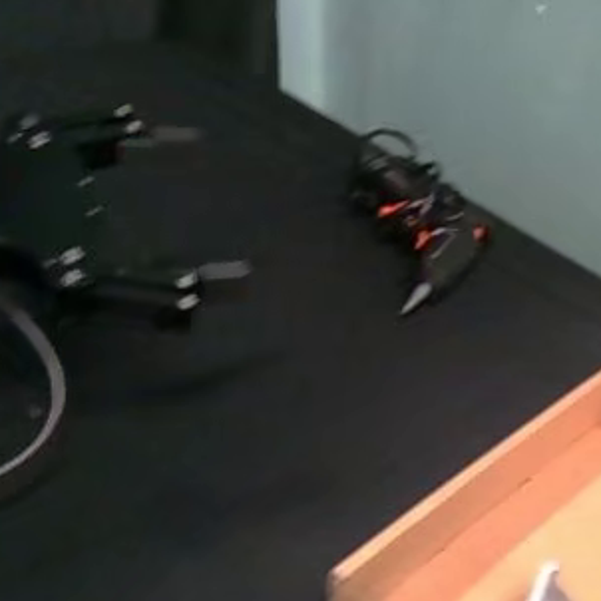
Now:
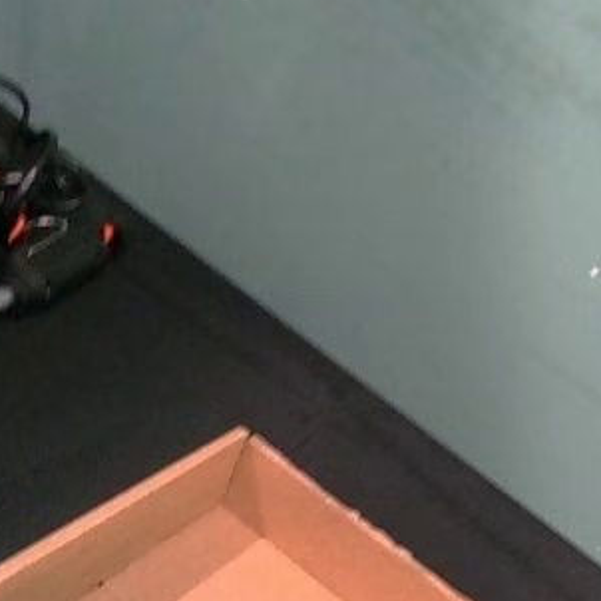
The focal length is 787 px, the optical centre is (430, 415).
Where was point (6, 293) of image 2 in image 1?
[426, 287]
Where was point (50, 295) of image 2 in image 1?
[450, 285]
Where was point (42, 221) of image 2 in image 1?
[437, 232]
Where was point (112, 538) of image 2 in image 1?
[538, 444]
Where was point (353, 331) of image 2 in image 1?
out of view
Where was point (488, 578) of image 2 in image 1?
out of view
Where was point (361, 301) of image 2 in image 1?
out of view
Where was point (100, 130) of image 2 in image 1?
[419, 148]
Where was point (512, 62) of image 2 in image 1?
out of view
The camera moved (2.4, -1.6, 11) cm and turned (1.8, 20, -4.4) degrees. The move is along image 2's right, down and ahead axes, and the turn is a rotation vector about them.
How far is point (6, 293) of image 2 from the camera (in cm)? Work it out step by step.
Same point in image 1: (426, 287)
Lens distortion: small
With the camera's turn undone = (426, 287) rotated by (-1.8, -20, 4.4) degrees = (150, 294)
Disparity in x = 150 - 6 = 144 px
Pixels from centre = 150 - 430 = -280 px
Depth = (focal length * move right - pixels from centre * move ahead) / disparity = (787 * 2.4 - (-280) * 11) / 144 = (1888.8 - (-3080)) / 144 = 4968.8 / 144 = 34.5 cm
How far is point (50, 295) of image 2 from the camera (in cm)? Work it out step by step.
Same point in image 1: (450, 285)
Lens distortion: small
With the camera's turn undone = (450, 285) rotated by (-1.8, -20, 4.4) degrees = (177, 295)
Disparity in x = 177 - 50 = 127 px
Pixels from centre = 177 - 430 = -253 px
Depth = (focal length * move right - pixels from centre * move ahead) / disparity = (787 * 2.4 - (-253) * 11) / 127 = (1888.8 - (-2783)) / 127 = 4671.8 / 127 = 36.8 cm
